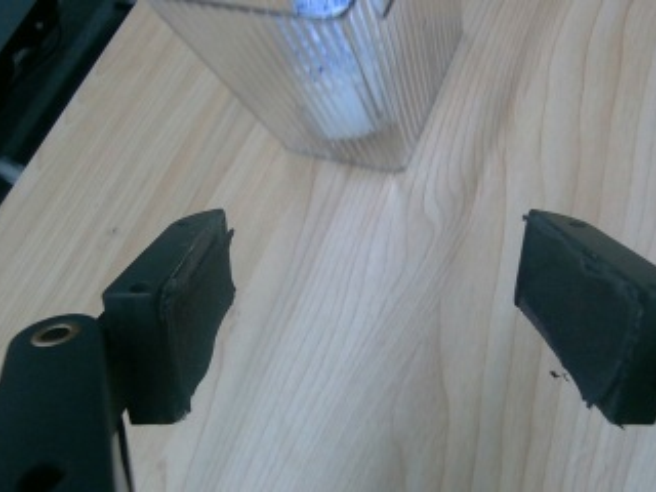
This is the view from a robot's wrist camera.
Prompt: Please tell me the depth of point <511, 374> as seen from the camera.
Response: 17.9 cm

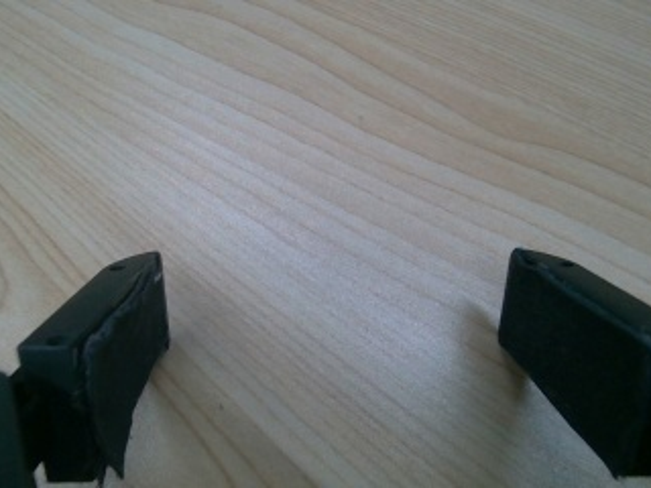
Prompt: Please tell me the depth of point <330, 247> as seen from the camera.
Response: 11.2 cm

